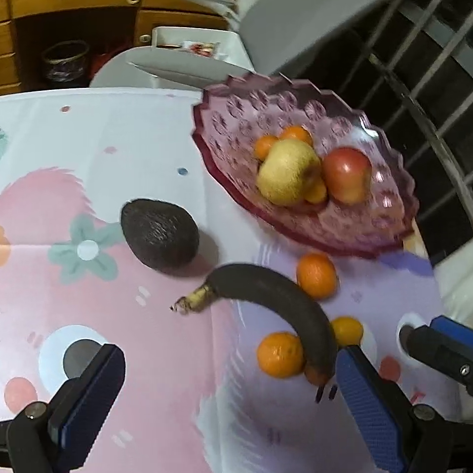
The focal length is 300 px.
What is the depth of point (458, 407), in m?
0.291
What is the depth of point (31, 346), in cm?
21.6
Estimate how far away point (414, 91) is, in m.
0.477
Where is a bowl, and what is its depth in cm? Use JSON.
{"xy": [387, 235], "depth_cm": 28.7}
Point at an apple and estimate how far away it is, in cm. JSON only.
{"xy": [347, 174], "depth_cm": 30.4}
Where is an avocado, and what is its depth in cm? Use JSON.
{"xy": [160, 235], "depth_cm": 23.3}
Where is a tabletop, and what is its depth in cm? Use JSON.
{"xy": [140, 452], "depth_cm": 20.7}
